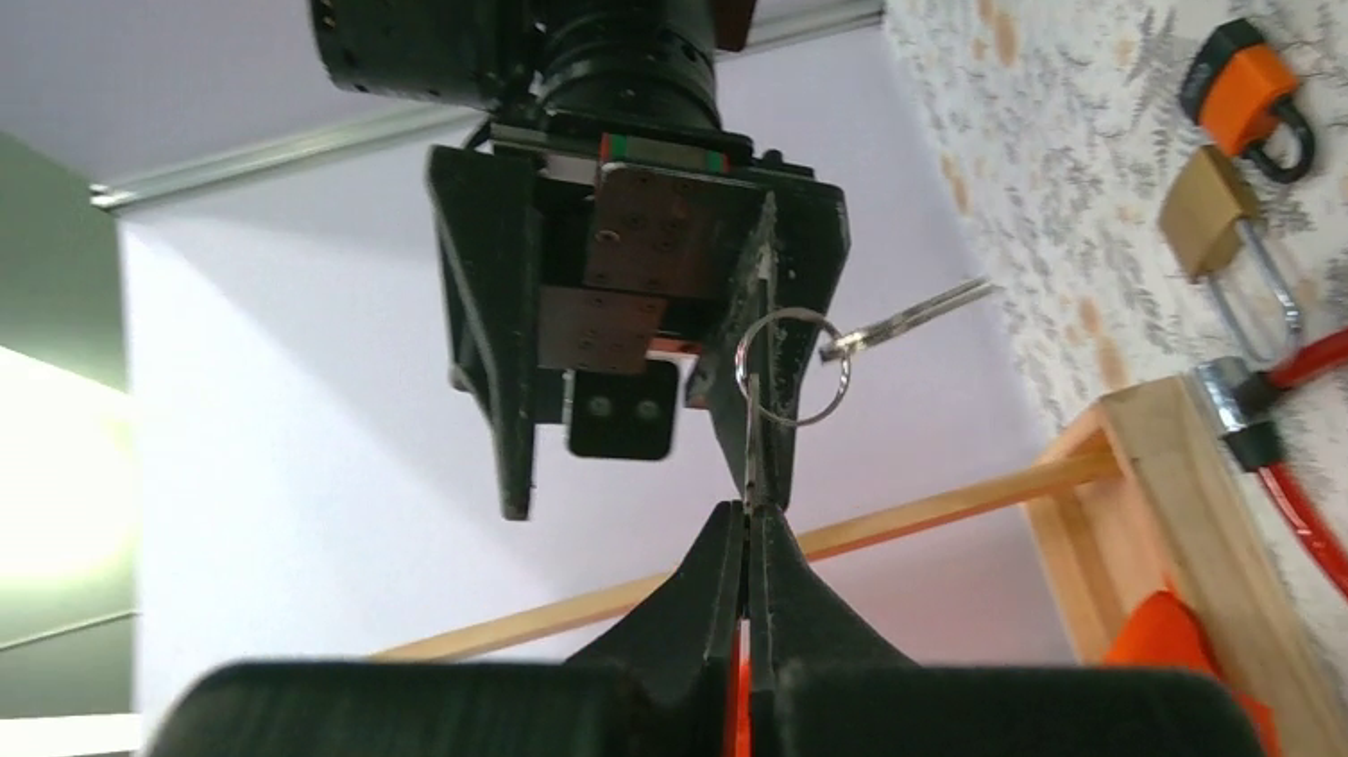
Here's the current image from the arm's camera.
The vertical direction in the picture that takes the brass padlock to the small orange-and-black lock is up.
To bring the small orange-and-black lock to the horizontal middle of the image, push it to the left.
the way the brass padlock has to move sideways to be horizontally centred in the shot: left.
